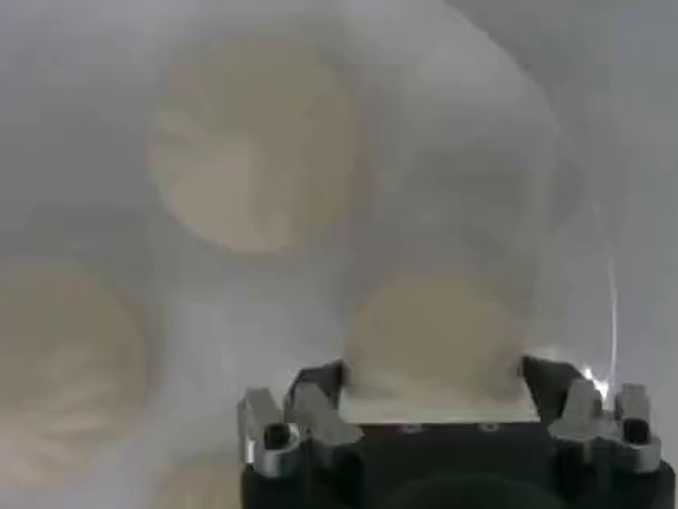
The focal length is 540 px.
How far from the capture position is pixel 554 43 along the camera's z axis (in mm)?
235

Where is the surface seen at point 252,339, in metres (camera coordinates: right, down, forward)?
(-0.034, 0.035, 0.229)

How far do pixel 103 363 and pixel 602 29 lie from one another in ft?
0.853

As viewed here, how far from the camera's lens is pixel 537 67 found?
0.769ft

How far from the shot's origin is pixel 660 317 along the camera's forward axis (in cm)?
24.9

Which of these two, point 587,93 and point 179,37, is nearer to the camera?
point 179,37

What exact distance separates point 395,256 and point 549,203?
7.5 cm

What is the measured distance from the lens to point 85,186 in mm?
218

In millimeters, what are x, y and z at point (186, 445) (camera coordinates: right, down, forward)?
(-61, 77, 230)

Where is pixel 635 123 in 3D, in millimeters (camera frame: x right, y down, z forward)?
(142, -63, 241)

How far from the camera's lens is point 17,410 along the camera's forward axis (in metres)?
0.220

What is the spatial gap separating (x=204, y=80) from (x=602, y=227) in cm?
18.6

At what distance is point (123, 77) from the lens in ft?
0.696

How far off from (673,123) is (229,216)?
0.213m

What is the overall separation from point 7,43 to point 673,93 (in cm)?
28.2

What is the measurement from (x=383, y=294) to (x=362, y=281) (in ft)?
0.035

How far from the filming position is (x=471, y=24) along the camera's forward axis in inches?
8.90

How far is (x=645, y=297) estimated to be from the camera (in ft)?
0.812

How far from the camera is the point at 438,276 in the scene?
23.0 centimetres
